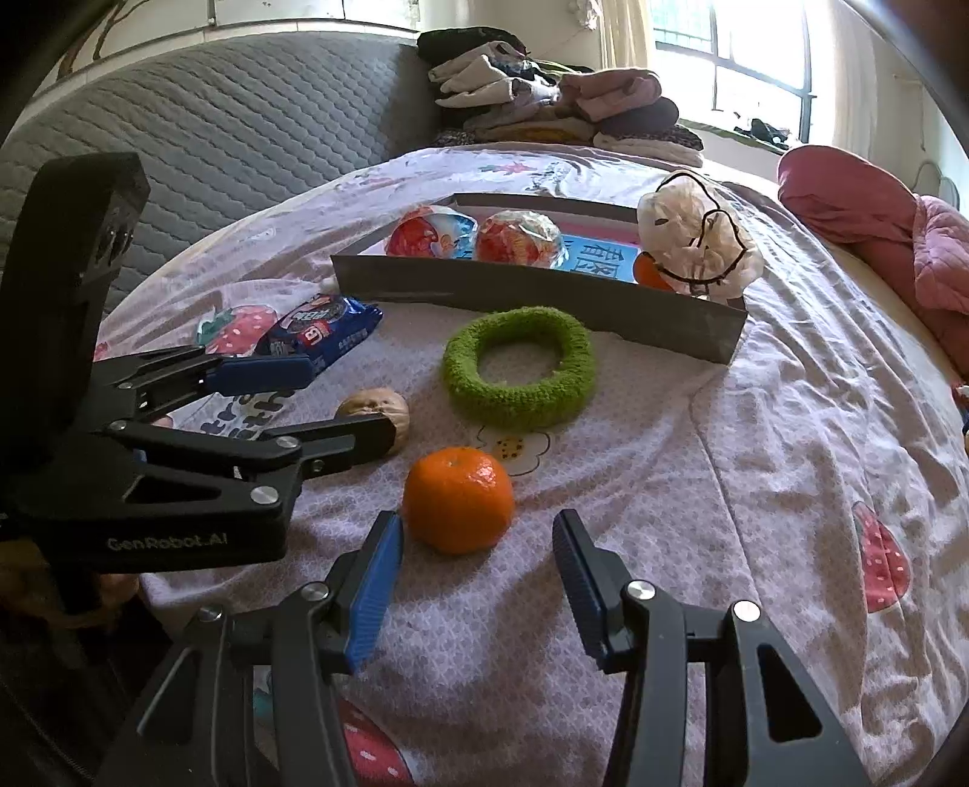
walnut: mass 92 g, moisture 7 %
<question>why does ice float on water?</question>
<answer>Ice is less dense than liquid water because water expands as it freezes.</answer>
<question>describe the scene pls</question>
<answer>Black gripper jaws reach over a patterned bedsheet holding an orange fruit, a walnut, a fuzzy ring, a blue snack packet and a shallow box of items, with folded clothes and a window behind.</answer>
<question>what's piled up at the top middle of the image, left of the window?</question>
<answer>a stack of folded clothes</answer>
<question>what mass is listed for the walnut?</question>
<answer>92 g</answer>
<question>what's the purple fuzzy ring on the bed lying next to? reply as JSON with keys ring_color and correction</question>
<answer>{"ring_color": "green", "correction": "The fuzzy ring is green, not purple; it lies on the bedsheet just in front of the shallow box."}</answer>
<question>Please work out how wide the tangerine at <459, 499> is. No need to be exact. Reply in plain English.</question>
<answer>Roughly 4 cm.</answer>
